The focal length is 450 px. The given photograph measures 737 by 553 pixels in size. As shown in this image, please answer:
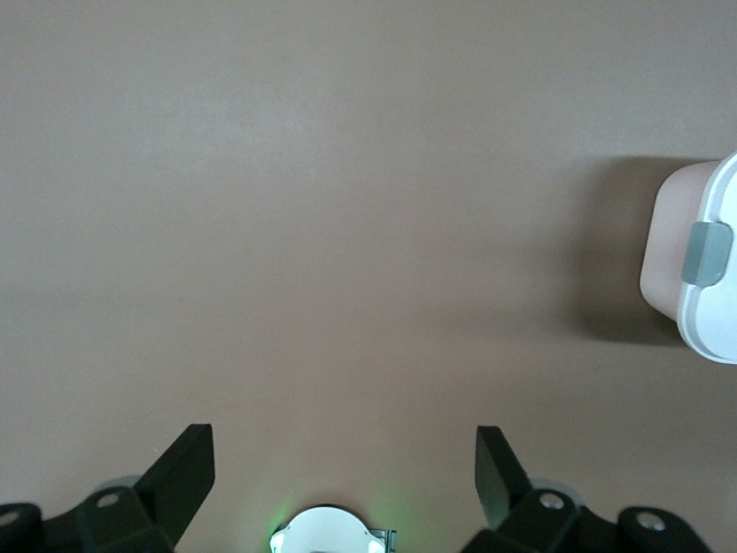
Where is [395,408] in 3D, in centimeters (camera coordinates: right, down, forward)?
(3.6, 19.3, 67.8)

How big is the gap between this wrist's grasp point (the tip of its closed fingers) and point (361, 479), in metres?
0.60

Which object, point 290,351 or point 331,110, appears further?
point 290,351

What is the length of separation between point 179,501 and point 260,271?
53.0 centimetres

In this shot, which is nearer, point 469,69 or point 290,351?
point 469,69

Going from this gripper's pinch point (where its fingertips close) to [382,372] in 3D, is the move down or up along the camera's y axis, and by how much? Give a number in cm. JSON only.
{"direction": "down", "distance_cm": 7.4}

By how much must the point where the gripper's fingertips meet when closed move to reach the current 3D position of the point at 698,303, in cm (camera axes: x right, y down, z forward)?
(35.4, -3.9, 30.1)

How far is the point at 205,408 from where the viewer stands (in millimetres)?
692

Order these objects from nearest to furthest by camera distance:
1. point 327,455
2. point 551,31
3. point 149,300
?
1. point 551,31
2. point 149,300
3. point 327,455

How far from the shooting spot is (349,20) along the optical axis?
56.1 cm

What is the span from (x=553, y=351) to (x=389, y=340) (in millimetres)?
239

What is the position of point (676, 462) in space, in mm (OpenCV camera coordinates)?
(468, 278, 680)

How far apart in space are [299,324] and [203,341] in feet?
0.49

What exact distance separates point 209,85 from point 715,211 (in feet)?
2.00

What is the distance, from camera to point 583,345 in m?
0.64

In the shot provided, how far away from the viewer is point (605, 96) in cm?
56.9

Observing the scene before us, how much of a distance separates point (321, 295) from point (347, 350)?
9.1 centimetres

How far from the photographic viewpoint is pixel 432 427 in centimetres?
68.3

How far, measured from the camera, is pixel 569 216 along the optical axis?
60.4cm

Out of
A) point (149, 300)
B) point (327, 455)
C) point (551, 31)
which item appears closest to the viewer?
point (551, 31)

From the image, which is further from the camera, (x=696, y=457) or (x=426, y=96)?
(x=696, y=457)

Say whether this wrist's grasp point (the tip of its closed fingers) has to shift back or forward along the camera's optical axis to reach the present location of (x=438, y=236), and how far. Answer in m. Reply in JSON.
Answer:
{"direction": "forward", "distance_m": 0.454}

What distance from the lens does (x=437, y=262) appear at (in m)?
0.63

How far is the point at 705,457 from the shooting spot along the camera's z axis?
0.68 meters

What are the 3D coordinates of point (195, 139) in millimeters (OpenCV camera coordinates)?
(-240, -192, 602)

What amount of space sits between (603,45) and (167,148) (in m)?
0.58

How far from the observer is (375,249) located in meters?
0.63
